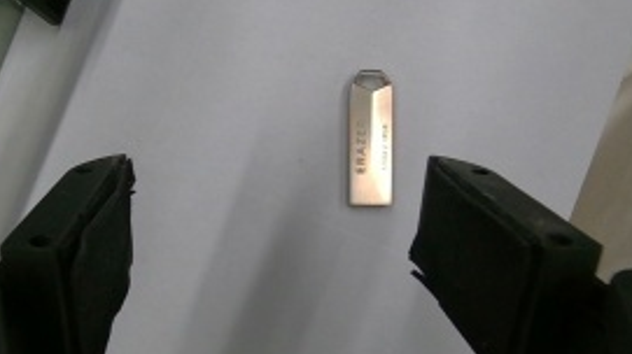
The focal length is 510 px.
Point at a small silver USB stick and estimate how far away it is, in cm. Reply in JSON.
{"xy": [369, 140], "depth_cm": 14.4}
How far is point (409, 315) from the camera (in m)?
0.147
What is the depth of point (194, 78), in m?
0.147
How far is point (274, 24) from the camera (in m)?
0.148
